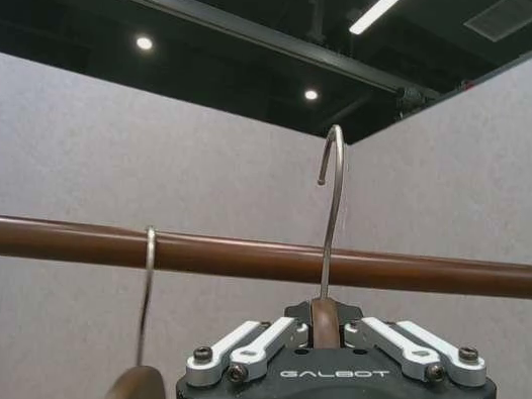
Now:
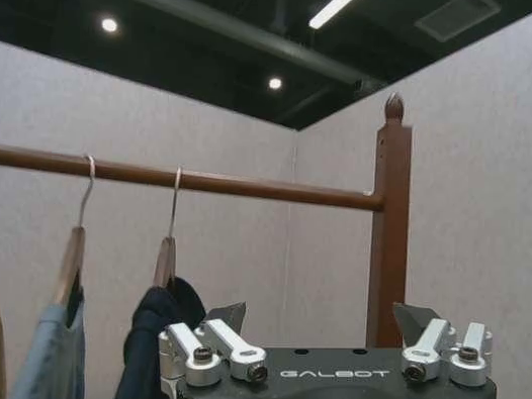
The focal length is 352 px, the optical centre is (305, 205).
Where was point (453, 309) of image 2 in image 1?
out of view
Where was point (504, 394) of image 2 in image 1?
out of view
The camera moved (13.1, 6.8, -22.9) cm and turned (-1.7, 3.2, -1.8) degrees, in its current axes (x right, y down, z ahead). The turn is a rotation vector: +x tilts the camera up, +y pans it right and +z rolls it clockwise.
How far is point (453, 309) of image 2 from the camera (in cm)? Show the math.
In image 1: out of view, so can't triangulate
Estimated depth ≈ 78.8 cm
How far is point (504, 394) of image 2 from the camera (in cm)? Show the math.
In image 1: out of view, so can't triangulate
Estimated depth ≈ 68.6 cm
